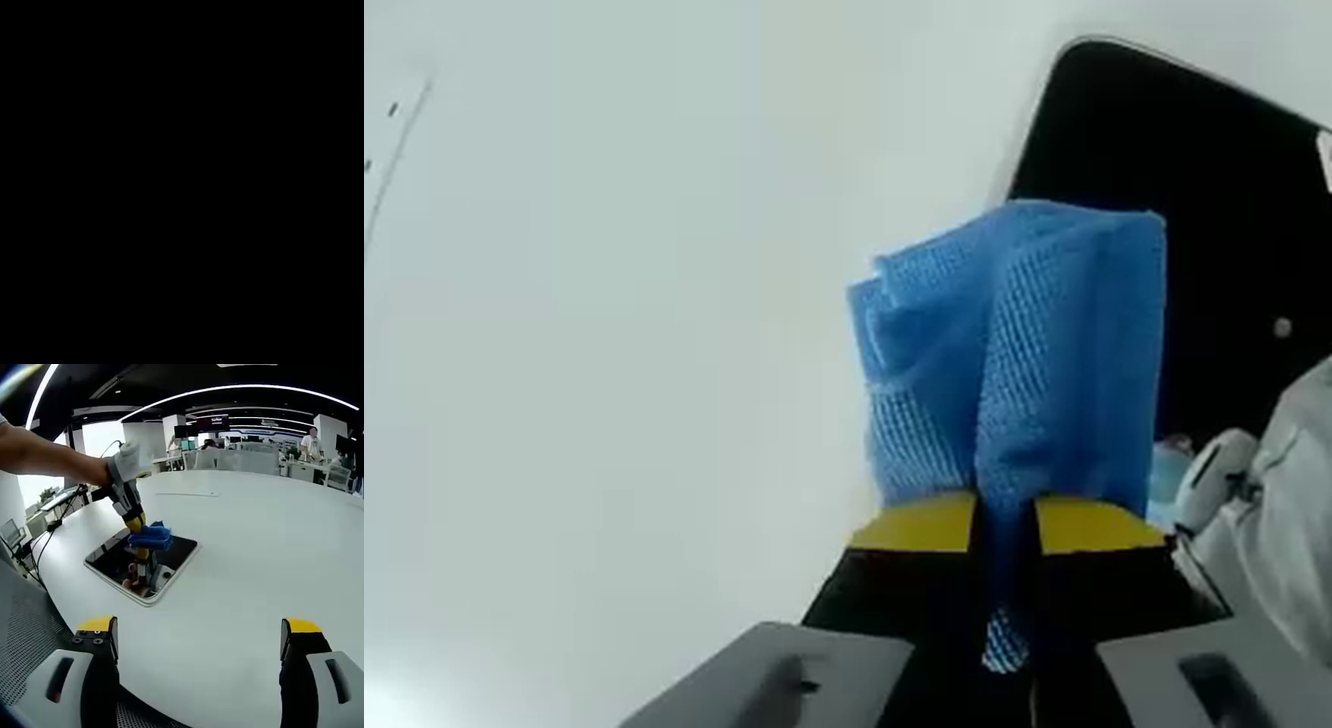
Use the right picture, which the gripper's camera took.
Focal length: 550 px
Not the pixel distance, the real one: how far is point [864, 330] from the folded blue cleaning cloth @ [1010, 367]?
[A] 3 cm
[B] 5 cm
[C] 2 cm
A
What depth does the camera see point [655, 280] at?
[A] 10 cm
[B] 17 cm
[C] 6 cm
[D] 3 cm
B
the depth at the folded blue cleaning cloth @ [1010, 367]?
[A] 6 cm
[B] 11 cm
[C] 4 cm
[D] 8 cm
B
Depth to point [812, 630], please.
[A] 15 cm
[B] 7 cm
[C] 4 cm
[D] 29 cm
B
